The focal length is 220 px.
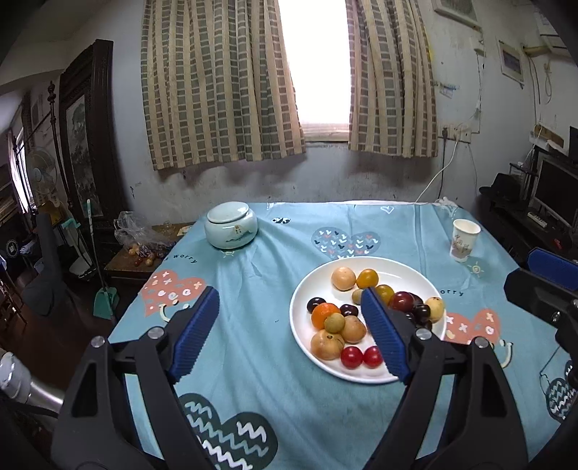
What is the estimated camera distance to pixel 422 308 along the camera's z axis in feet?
0.867

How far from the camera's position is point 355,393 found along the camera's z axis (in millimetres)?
222

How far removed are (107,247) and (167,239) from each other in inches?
25.29

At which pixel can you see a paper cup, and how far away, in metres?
(463, 239), 0.379 metres

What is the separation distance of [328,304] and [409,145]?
32.90 inches

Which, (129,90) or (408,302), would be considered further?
(129,90)

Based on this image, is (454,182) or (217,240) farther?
(454,182)

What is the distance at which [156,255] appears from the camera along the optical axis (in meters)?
0.999

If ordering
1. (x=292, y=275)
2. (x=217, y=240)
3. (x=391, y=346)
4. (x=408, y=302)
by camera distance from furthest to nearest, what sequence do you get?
(x=217, y=240) → (x=292, y=275) → (x=408, y=302) → (x=391, y=346)

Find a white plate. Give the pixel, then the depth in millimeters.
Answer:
(307, 286), 378 millimeters

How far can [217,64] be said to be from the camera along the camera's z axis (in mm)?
780

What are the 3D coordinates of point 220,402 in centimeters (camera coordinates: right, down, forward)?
(-9.1, 23.0, 21.9)

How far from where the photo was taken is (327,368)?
233 millimetres

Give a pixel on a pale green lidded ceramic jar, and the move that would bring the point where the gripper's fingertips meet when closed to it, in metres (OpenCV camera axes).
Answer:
[230, 225], offset (-0.136, -0.043, 0.377)

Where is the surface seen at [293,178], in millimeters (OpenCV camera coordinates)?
(24, -267, 1148)

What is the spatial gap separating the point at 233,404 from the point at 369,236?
1.524 feet

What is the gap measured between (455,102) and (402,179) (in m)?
0.578

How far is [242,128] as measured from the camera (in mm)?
931

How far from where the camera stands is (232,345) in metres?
0.302

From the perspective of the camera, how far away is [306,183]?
1156 mm
